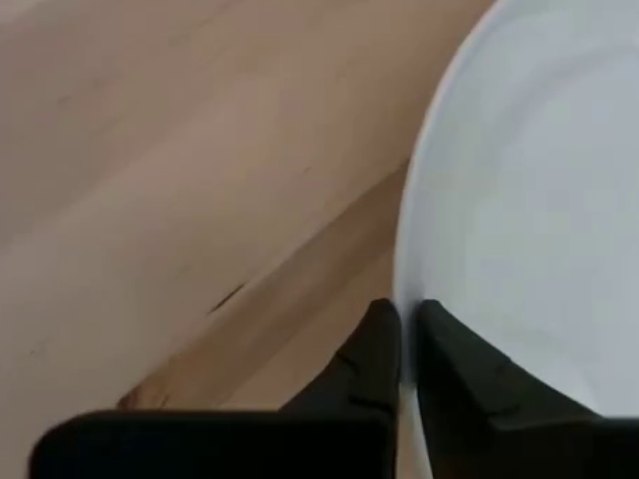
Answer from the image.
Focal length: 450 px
1. Which is closer to the camera if you compare the spot at pixel (x=497, y=401) and the spot at pixel (x=52, y=375)?
spot at pixel (x=497, y=401)
2. distance the spot at pixel (x=497, y=401) and the spot at pixel (x=2, y=277)
Answer in inches. Roughly is fine. Leave out the unit.
5
3. From where the camera sits, does the spot at pixel (x=610, y=298) lie nearer than the spot at pixel (x=442, y=309)? (Y/N)
N.
4. camera to the spot at pixel (x=558, y=368) distance pls
Answer in inches. Roughly is fine. Leave out the unit.
5
5. Say the depth of the spot at pixel (x=533, y=43). Answer in inches. Roughly is fine. Leave out the unit.
5
